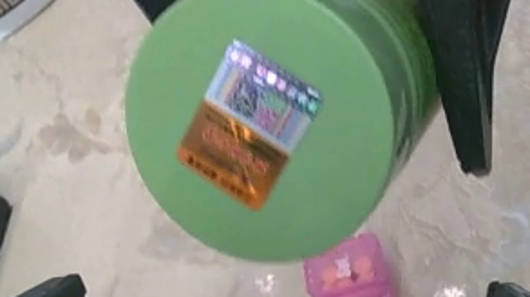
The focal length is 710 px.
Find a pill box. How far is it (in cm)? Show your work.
Location: (353, 265)
Endpoints: (304, 275), (383, 257)
Apparent size = √((383 - 304)² + (275 - 257)²) = 81 px
Real size ≈ 4.1 cm
Depth = focal length · real size / apparent size = 710 · 4.1 / 81 = 35.9 cm
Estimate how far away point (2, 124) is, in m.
0.536
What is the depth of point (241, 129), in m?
0.119
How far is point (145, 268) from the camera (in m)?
0.415
